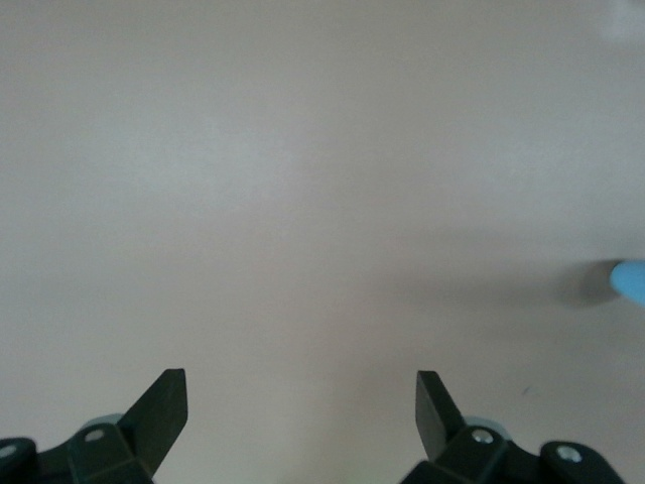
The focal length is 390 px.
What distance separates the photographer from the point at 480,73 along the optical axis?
23.54 inches

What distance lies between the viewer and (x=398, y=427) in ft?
2.211

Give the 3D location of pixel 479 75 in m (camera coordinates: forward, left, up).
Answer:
(0.598, -0.237, 0.264)

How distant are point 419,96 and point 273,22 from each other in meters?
0.252

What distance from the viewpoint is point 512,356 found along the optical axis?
0.653 m

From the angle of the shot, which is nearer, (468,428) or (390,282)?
(468,428)

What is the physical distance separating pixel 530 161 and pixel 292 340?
481 millimetres

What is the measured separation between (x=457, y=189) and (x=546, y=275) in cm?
20.7

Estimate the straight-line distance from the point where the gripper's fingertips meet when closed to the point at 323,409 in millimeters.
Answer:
555

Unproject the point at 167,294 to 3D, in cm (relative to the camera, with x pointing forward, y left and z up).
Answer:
(65.6, 26.6, -8.2)

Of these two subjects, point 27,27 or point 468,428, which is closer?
point 468,428

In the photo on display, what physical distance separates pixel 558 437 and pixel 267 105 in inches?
29.23

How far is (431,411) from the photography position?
12.6cm

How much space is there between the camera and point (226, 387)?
2.210 feet

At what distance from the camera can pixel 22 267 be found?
65.6 centimetres

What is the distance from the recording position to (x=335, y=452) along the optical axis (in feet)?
2.241

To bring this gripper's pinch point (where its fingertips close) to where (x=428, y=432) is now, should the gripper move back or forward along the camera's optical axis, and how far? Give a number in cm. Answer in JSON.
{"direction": "back", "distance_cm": 2.8}

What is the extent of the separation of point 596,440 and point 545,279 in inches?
11.81

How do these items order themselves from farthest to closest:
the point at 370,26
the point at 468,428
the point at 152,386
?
the point at 370,26, the point at 152,386, the point at 468,428

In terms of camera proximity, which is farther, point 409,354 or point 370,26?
point 409,354

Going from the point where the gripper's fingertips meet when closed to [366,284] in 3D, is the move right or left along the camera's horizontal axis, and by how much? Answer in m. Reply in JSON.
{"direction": "right", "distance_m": 0.077}

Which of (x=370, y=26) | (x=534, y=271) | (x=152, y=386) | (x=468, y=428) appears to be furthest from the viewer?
(x=534, y=271)

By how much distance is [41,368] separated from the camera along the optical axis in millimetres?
678

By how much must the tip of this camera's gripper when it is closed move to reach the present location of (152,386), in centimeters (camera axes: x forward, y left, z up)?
(-2.5, 5.2, 1.2)

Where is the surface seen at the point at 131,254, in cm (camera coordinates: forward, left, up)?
(64.9, 32.4, -1.4)

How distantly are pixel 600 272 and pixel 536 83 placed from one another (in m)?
0.322

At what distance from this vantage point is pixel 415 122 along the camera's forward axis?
2.001 ft
